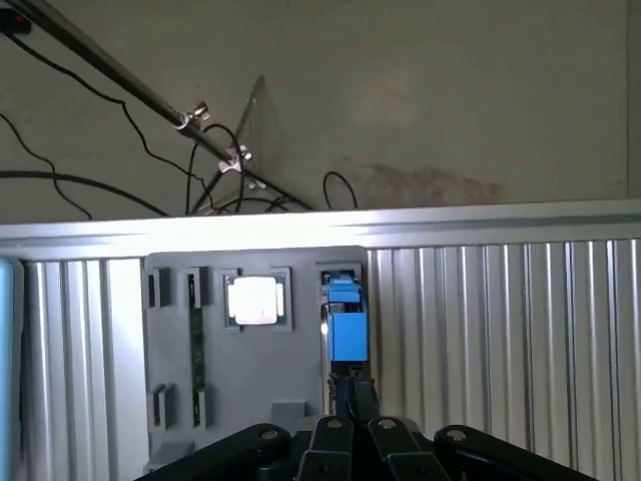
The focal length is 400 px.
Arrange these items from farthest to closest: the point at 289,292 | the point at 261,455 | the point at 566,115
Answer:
the point at 566,115 → the point at 289,292 → the point at 261,455

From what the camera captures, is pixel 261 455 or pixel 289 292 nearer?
pixel 261 455

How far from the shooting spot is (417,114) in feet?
3.960

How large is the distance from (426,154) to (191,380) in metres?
1.041

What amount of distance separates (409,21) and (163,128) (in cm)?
83.3

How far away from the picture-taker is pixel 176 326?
36.7cm

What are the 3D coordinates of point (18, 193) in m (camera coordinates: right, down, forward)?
(-0.956, -0.162, 1.237)

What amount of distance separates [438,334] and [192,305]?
22.7cm

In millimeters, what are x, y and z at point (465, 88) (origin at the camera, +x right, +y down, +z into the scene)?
(448, -482, 1206)

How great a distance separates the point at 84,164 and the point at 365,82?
2.997 ft

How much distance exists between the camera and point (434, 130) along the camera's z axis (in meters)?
1.205

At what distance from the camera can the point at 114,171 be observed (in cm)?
122.4

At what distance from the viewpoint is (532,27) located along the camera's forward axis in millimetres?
1207

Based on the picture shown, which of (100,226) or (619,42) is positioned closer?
(100,226)

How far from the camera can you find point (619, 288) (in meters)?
0.368

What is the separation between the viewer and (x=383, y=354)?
372 millimetres

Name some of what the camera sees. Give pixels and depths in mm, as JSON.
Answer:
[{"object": "disk", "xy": [348, 323], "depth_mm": 212}, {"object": "processor chip", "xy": [254, 300], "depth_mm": 353}]

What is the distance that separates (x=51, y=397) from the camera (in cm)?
37.6
